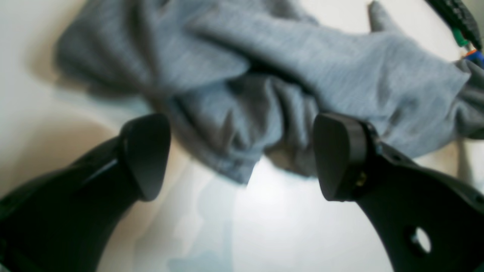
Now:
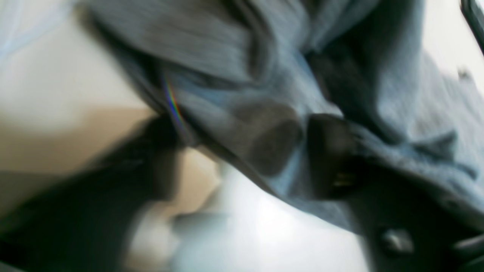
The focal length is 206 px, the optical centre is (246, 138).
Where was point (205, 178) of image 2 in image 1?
[84, 140]
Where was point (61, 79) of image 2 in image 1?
out of view
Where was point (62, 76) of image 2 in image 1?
out of view
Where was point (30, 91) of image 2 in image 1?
out of view
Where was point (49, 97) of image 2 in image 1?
out of view
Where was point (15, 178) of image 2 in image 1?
out of view
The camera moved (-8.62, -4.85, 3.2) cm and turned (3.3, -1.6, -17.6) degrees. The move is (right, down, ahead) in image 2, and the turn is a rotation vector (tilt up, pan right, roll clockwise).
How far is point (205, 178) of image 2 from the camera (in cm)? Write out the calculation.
In image 1: (84, 140)
Lens distortion: small
Corrected for the turn = (84, 140) rotated by (-3.3, 1.6, 17.6) degrees = (99, 104)
Parallax in x = 99 - 205 = -106 px
Pixels from centre = 99 - 246 = -147 px
Depth = (focal length * move right - pixels from centre * move ahead) / parallax = (206 * (-8.62) - (-147) * 3.2) / (-106) = (-1775.72 - (-470.4)) / (-106) = -1305.32 / (-106) = 12.3 cm
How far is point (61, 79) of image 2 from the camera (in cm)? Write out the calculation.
In image 1: out of view, so can't triangulate
Depth by eye ~ 10.1 cm
